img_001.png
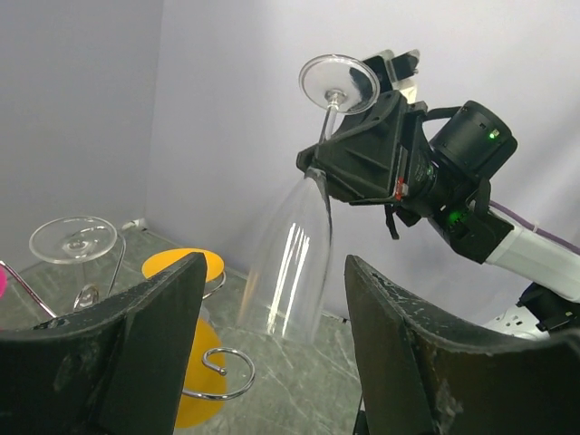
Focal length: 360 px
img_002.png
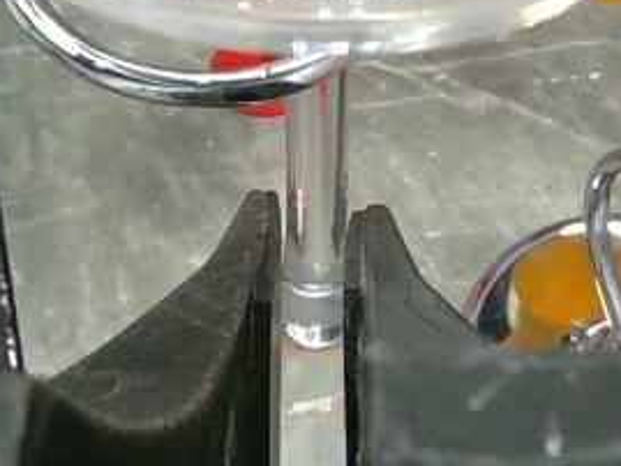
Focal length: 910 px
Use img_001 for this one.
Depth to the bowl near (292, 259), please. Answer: 24.5cm
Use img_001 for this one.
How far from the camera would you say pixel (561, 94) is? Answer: 61.6cm
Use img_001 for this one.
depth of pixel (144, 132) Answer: 90.1cm
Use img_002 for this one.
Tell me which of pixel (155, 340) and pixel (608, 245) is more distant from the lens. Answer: Pixel (608, 245)
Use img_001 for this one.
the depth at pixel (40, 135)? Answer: 66.2cm
